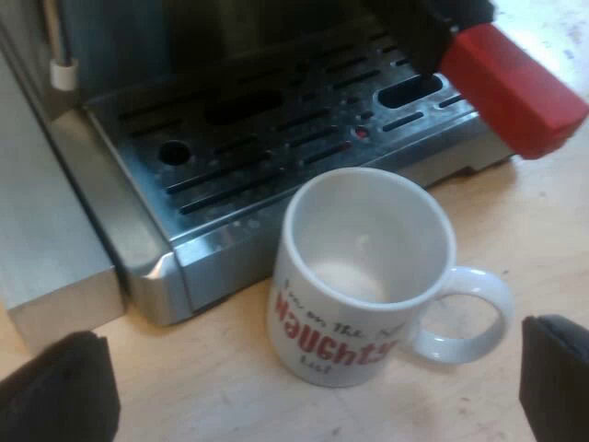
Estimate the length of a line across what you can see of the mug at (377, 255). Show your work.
Physical size ≈ 8.8 cm
Endpoints: (360, 168), (396, 344)
Size in pixels = √((396 − 360)² + (344 − 168)²) = 180 px
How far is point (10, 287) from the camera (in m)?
0.263
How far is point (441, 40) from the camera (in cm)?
18.3
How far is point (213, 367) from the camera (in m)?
0.305
